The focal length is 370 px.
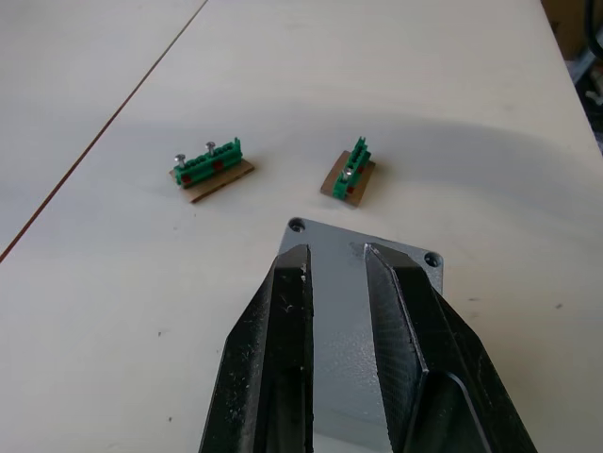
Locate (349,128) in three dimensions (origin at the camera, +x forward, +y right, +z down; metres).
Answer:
(0.294, 0.037, -0.076)

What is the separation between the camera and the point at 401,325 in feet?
0.22

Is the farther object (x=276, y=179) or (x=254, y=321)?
(x=276, y=179)

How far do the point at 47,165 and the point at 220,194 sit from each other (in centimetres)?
11.9

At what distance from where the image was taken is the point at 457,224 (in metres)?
0.25

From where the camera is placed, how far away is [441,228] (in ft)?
0.80

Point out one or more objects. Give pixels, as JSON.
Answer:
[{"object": "lid", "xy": [363, 327]}]

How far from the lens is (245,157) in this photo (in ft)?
0.88

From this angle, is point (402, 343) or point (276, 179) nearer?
point (402, 343)

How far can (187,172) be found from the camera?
0.23 m

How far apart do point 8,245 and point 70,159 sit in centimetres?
7.1

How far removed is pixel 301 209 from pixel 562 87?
31.2 cm

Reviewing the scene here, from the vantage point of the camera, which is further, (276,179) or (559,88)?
(559,88)

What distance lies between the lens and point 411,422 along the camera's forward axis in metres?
0.07

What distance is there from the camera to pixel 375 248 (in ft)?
0.30

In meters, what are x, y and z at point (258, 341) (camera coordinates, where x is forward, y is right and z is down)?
(0.066, -0.008, 0.021)

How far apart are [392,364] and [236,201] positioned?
0.18 metres

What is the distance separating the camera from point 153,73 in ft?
1.03
